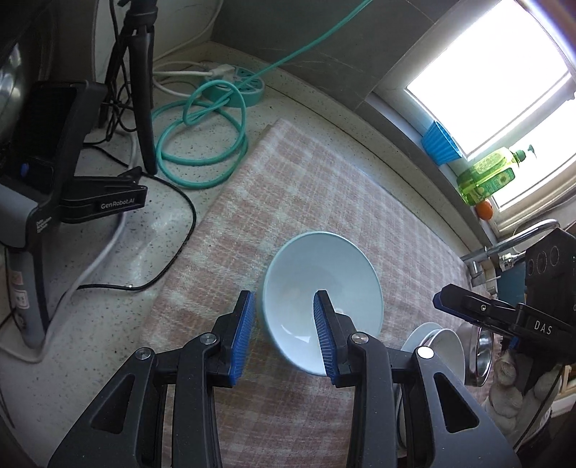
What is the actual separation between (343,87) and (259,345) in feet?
1.494

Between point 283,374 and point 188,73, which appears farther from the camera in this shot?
point 188,73

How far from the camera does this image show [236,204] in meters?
0.210

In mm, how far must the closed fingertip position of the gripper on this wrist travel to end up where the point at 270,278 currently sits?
24

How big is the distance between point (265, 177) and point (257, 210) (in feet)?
0.142

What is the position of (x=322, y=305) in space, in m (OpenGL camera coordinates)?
(0.019, -0.032, -0.103)

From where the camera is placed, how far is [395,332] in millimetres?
243

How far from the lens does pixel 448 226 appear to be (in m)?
0.516

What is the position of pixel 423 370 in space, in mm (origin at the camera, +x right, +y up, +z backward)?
(47, -45, -54)

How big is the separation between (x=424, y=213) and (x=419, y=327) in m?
0.334

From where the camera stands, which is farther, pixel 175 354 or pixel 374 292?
pixel 374 292

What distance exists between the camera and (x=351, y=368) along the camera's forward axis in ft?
0.219

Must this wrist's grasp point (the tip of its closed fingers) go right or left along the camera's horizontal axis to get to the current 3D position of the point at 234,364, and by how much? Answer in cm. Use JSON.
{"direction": "left", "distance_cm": 1.8}

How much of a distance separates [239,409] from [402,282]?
25.9 centimetres

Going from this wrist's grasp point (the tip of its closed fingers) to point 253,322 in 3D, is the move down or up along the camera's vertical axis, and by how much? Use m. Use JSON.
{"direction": "down", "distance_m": 0.037}

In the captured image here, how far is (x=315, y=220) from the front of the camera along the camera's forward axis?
0.819 ft

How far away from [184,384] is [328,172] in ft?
0.956

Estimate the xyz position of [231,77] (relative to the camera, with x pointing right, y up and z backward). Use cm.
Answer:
(-8.3, 25.8, -27.6)

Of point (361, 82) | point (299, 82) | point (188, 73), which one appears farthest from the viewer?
point (299, 82)

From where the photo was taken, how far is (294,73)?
0.357m

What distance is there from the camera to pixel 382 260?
274 mm

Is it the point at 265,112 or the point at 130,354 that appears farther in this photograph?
the point at 265,112

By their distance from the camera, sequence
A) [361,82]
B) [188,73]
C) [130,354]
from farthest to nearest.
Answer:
1. [361,82]
2. [188,73]
3. [130,354]

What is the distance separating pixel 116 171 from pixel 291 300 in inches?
9.56

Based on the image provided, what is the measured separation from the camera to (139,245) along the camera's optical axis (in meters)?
0.186

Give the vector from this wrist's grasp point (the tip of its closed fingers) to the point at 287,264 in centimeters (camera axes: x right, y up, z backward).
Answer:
(0.3, 1.6, -3.6)

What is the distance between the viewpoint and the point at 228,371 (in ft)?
0.214
